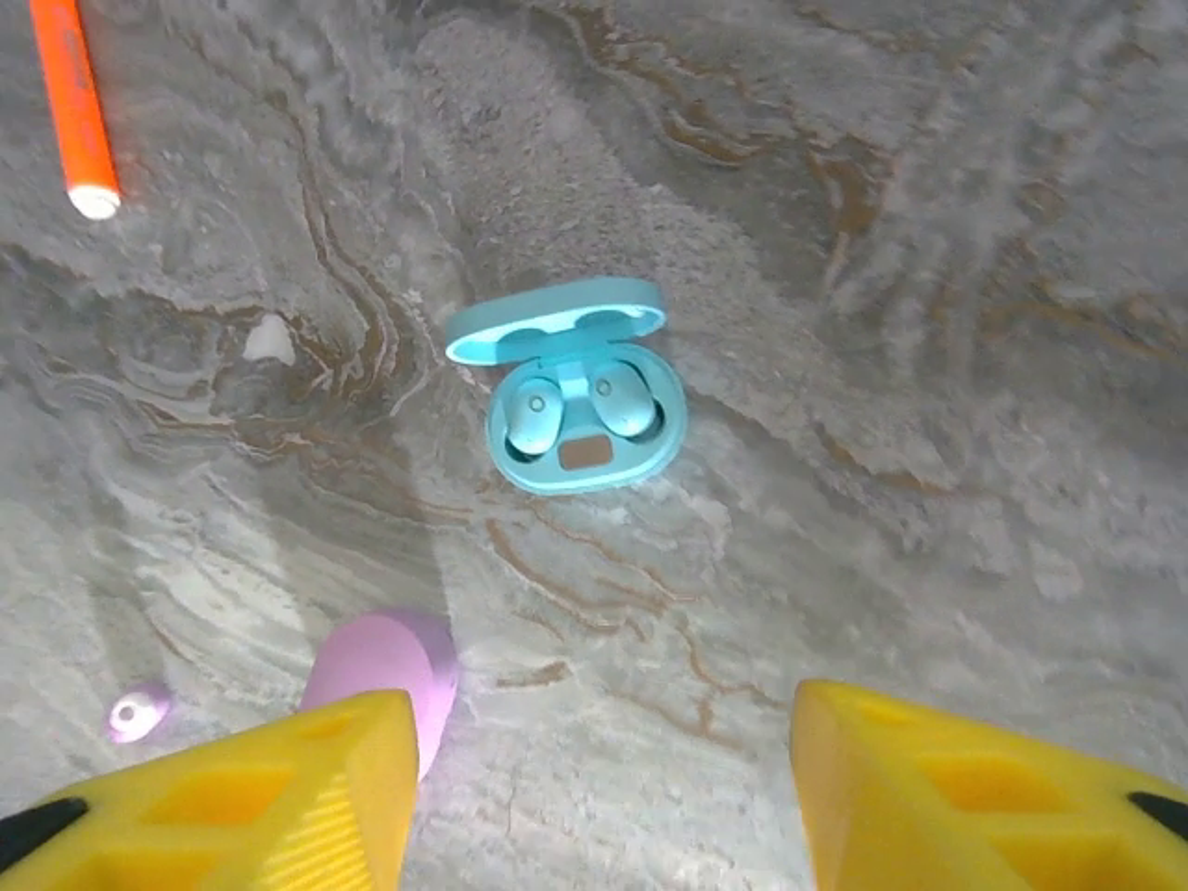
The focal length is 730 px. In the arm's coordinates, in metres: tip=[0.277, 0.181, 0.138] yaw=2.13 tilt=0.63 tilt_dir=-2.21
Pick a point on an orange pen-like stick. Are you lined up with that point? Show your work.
Orange pen-like stick: at (88, 167)
Going straight down, the gripper lands at: (710, 622)
Error right in the image ≈ -0.223 m
Error up in the image ≈ 0.166 m
Image right, in the arm's axes = (cos(yaw), sin(yaw)) = (cos(2.13), sin(2.13)) = (-0.531, 0.848)
Image up, in the arm's axes = (-sin(yaw), cos(yaw)) = (-0.848, -0.531)
Move = error right × image right + error up × image up = -0.223 × (-0.531, 0.848) + 0.166 × (-0.848, -0.531) = (-0.022, -0.277) m
Target = tip + move = (0.277, 0.181) + (-0.022, -0.277) = (0.255, -0.096) m
Length of the move = √((-0.022)² + (-0.277)²) = 0.278 m
Lined up (within 0.02 m)? 0.278 ≥ 0.02, so no
